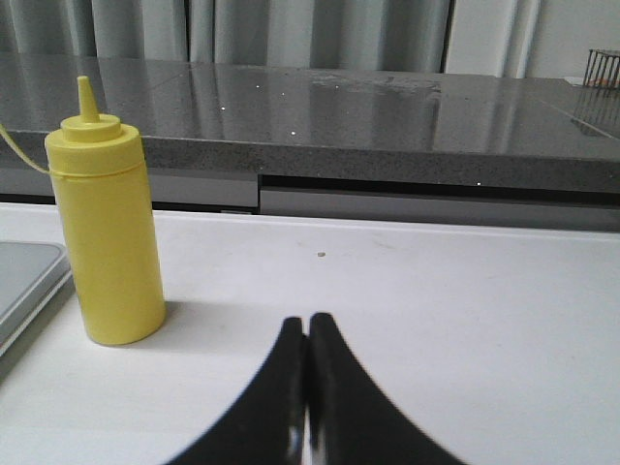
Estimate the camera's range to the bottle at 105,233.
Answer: 327 mm
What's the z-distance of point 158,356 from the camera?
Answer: 366 mm
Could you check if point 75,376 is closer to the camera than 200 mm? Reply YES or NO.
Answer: NO
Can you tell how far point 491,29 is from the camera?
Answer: 1053 mm
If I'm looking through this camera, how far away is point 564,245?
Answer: 553 mm
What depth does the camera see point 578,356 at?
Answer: 383 mm
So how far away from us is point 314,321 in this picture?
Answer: 108 mm
